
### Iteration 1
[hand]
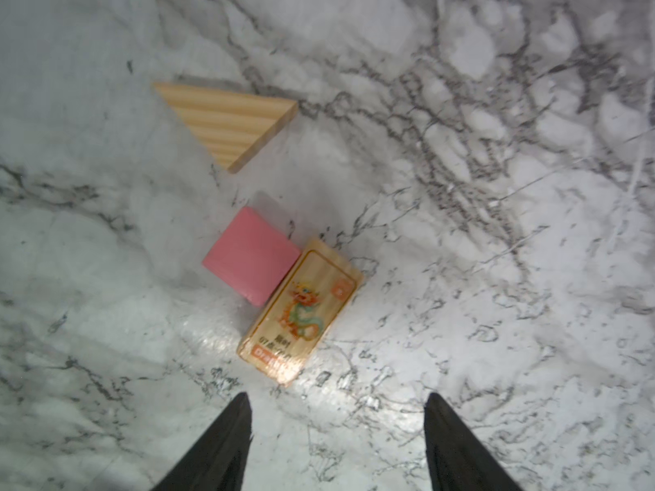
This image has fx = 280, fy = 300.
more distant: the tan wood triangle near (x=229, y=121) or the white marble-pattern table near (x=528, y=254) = white marble-pattern table
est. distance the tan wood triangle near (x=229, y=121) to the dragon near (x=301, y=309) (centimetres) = 8
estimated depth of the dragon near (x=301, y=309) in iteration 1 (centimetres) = 12

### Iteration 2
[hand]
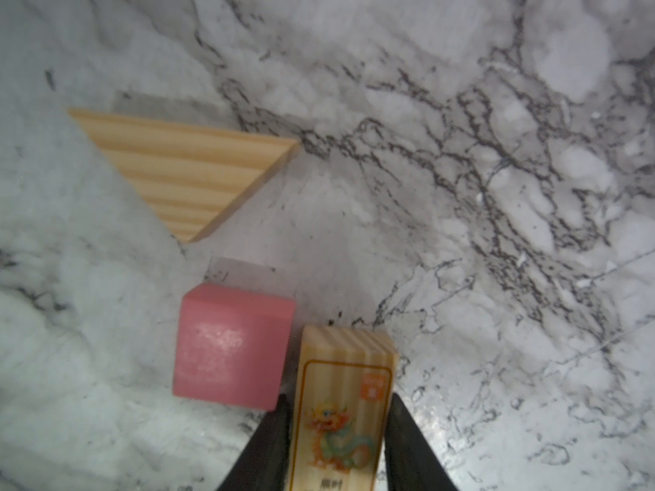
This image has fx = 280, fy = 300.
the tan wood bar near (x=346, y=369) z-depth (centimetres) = 8
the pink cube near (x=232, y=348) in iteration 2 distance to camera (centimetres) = 8
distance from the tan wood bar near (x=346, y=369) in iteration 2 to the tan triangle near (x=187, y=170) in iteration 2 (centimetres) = 7

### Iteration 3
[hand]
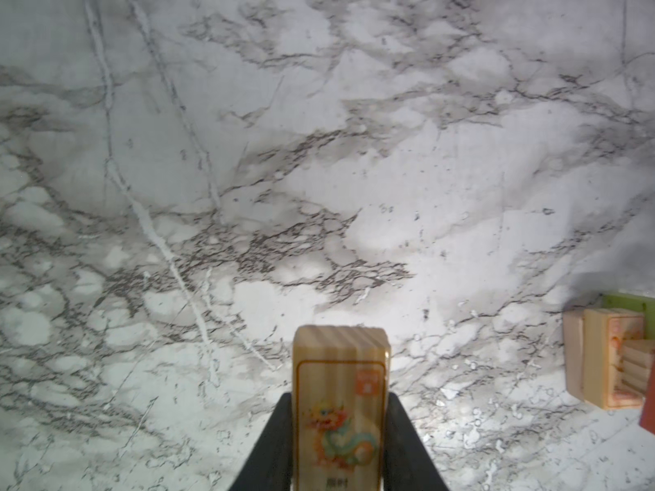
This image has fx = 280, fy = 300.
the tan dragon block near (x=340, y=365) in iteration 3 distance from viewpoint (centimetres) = 8

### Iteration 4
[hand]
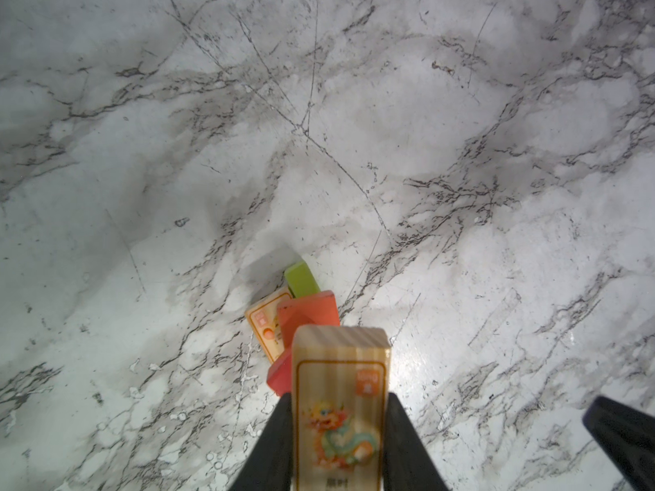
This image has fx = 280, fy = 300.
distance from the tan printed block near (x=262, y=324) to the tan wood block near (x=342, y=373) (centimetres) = 9
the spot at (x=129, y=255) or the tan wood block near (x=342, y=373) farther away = spot at (x=129, y=255)
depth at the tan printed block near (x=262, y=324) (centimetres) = 16
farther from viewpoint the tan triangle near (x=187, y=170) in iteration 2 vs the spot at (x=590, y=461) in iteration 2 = spot at (x=590, y=461) in iteration 2
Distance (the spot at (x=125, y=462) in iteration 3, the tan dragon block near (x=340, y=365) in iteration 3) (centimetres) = 21
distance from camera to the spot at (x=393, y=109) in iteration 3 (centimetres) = 19
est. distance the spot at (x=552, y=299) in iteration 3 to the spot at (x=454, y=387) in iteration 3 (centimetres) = 10
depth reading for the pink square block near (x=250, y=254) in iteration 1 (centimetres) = 12
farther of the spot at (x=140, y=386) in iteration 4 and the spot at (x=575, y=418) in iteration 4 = spot at (x=575, y=418) in iteration 4
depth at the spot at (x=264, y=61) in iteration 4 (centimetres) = 19
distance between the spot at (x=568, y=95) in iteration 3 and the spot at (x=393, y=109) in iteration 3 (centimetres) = 13
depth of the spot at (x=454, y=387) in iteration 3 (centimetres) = 20
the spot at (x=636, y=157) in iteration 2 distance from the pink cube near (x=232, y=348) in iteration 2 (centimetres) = 14
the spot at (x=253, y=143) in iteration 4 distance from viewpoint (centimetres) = 19
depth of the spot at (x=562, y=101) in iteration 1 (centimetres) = 13
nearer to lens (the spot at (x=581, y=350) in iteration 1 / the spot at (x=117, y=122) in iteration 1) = spot at (x=117, y=122) in iteration 1
